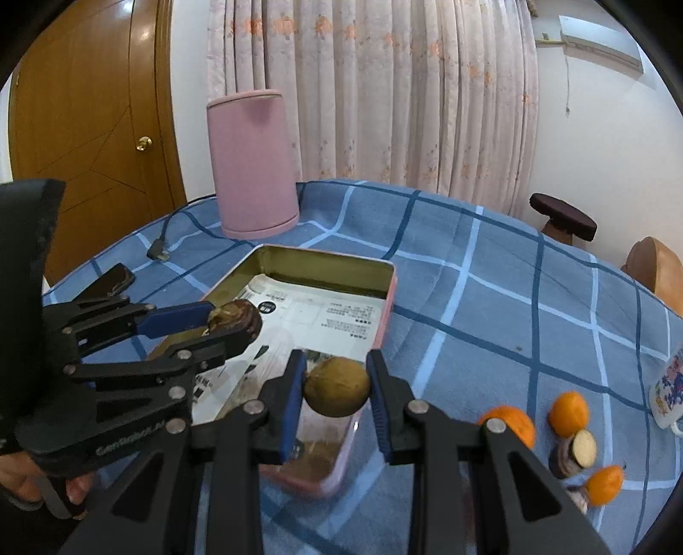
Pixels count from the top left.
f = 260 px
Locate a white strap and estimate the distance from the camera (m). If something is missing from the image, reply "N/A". N/A
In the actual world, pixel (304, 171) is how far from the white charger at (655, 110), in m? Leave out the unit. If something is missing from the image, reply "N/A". N/A
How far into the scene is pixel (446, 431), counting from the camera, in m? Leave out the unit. 0.063
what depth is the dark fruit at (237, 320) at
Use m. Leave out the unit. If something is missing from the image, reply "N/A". 0.157
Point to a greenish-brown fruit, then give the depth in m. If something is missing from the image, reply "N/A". (337, 387), 0.095 m
